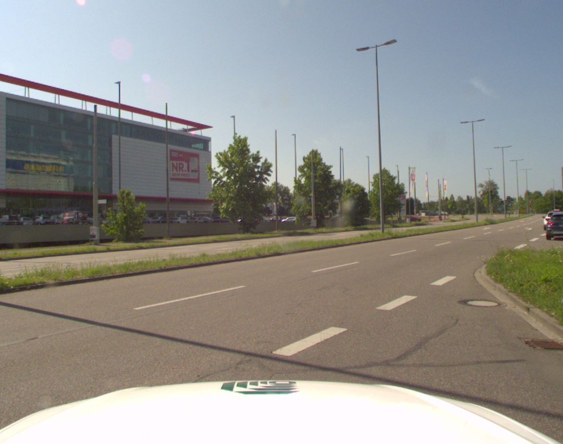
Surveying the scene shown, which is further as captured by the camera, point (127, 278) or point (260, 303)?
point (127, 278)

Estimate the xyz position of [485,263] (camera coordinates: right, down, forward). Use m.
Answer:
(5.59, 1.13, 13.18)

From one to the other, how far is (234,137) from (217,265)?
35.4m

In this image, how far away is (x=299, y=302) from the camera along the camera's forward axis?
835cm

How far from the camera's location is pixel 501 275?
35.3ft

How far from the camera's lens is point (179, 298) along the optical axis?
8.79m

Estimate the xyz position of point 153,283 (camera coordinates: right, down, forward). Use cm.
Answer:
(-310, 145, 1080)

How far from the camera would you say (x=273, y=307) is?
7.87 m

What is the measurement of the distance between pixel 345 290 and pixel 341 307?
5.94 ft

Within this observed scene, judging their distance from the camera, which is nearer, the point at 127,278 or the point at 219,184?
the point at 127,278

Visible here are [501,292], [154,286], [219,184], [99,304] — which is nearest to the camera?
[99,304]

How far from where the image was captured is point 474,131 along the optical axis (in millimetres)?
54604

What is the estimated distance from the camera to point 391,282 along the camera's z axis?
1064cm

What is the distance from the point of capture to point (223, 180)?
4763cm

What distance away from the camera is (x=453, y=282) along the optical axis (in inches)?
418

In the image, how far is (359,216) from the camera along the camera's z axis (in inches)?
2812

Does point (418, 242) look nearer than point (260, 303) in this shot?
No

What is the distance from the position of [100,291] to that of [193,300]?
99.4 inches

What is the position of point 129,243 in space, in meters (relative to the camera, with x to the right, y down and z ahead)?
(-11.57, 1.57, 33.85)

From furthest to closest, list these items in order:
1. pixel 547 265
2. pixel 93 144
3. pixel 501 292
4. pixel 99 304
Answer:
pixel 93 144 > pixel 547 265 > pixel 501 292 > pixel 99 304

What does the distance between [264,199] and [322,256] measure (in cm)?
3030

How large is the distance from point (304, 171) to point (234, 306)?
54.2 metres

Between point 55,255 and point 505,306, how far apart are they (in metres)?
22.6
